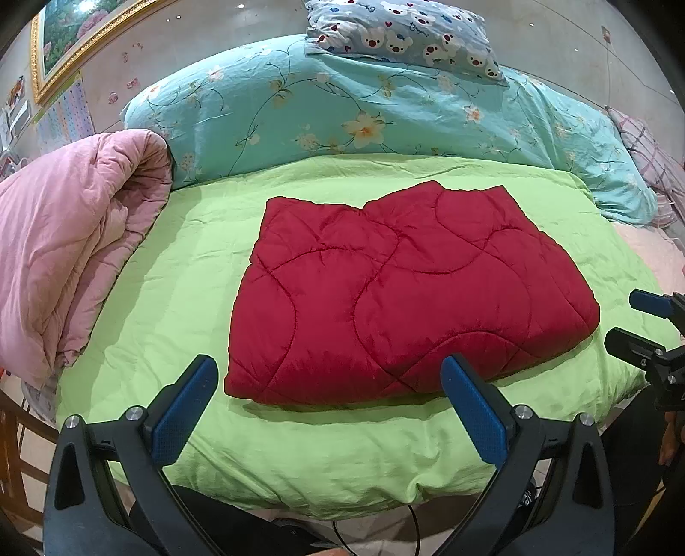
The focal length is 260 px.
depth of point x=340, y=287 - 28.7 cm.
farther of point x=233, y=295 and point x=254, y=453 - Point x=233, y=295.
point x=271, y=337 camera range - 26.1 cm.
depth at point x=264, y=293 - 30.0 cm.
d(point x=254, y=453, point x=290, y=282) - 20.6 cm.
